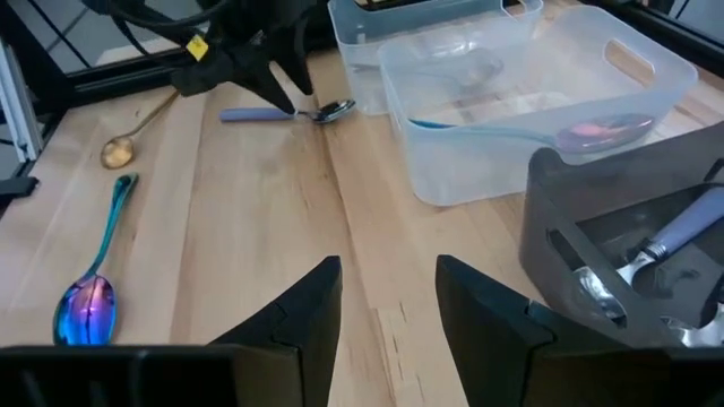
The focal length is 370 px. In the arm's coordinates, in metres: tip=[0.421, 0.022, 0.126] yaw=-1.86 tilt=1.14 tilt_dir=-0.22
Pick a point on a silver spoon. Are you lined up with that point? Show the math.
Silver spoon: at (703, 214)
Going straight down, the gripper lands at: (412, 405)
Offset right in the picture ≈ 0.202 m
Offset up in the picture ≈ 0.103 m
Picture right, in the arm's axes = (cos(yaw), sin(yaw)) = (cos(-1.86), sin(-1.86)) = (-0.285, -0.958)
Picture up, in the arm's axes = (-sin(yaw), cos(yaw)) = (0.958, -0.285)
Move = offset right × picture right + offset up × picture up = 0.202 × (-0.285, -0.958) + 0.103 × (0.958, -0.285) = (0.041, -0.223) m
Target = tip + move = (0.421, 0.022) + (0.041, -0.223) = (0.462, -0.201) m
Distance to move = √(0.041² + (-0.223)²) = 0.227 m
Lined up (within 0.02 m)? 0.227 ≥ 0.02, so no
